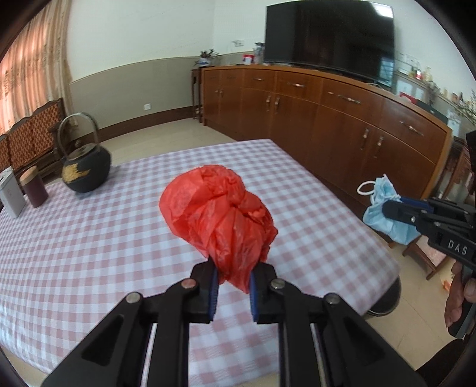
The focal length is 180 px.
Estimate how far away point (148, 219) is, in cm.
28.8
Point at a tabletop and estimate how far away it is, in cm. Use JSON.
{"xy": [89, 238], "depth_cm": 24.4}
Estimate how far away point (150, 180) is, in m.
0.379
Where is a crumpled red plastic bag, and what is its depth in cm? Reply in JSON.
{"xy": [219, 213], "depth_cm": 9.7}
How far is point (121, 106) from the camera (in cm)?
182.9
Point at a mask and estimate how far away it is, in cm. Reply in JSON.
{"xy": [376, 215], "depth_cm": 13.8}
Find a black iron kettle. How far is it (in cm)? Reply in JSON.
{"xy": [86, 170], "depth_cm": 30.3}
